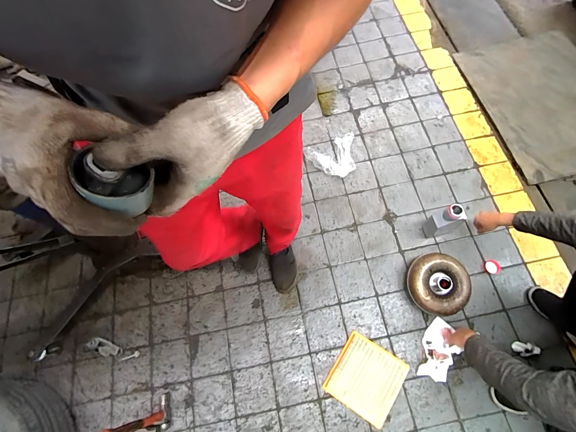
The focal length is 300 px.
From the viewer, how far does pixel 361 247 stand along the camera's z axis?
1.252 m

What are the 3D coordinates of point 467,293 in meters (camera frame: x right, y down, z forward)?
(0.668, 0.288, 1.081)

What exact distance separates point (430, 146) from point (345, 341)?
38.85 inches

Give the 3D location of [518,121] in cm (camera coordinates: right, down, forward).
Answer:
(114.8, -47.1, 143.4)

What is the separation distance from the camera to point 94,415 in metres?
1.125

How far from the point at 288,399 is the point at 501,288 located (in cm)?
92.4

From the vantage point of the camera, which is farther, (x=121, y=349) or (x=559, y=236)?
(x=121, y=349)

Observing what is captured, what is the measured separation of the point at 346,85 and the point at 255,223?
101.6cm

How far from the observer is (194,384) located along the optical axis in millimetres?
1122

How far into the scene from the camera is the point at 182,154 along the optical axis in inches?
10.95

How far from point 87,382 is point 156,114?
1.234m

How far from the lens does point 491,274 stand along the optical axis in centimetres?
116.0

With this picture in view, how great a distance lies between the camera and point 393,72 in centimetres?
159.8

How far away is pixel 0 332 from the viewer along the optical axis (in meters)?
1.280

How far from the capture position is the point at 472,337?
2.966ft

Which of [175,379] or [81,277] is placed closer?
[175,379]

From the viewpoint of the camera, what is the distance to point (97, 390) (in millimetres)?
1150

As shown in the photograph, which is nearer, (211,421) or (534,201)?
(211,421)

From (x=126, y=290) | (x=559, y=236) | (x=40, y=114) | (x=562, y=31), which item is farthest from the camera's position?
(x=562, y=31)

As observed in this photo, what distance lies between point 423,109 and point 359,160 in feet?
1.515

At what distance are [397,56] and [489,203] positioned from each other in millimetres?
957

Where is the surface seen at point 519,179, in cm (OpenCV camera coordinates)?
(105.3, -16.6, 131.0)

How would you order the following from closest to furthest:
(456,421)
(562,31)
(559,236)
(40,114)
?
(40,114) → (559,236) → (456,421) → (562,31)
